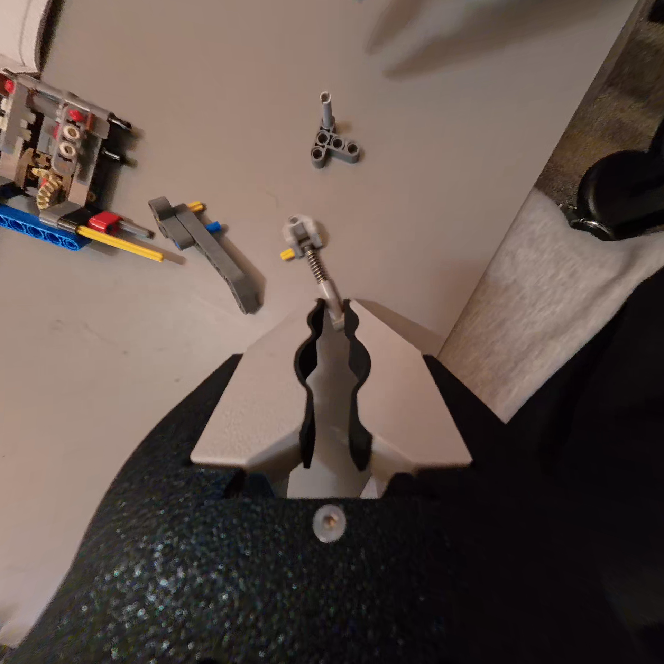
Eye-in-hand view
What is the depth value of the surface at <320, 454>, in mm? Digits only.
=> 162
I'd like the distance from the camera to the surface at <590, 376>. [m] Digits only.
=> 0.180
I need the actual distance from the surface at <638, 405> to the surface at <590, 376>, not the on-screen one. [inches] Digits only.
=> 1.4
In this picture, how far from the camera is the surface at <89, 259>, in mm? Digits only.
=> 159
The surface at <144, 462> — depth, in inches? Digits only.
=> 2.5
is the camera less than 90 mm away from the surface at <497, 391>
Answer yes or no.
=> no
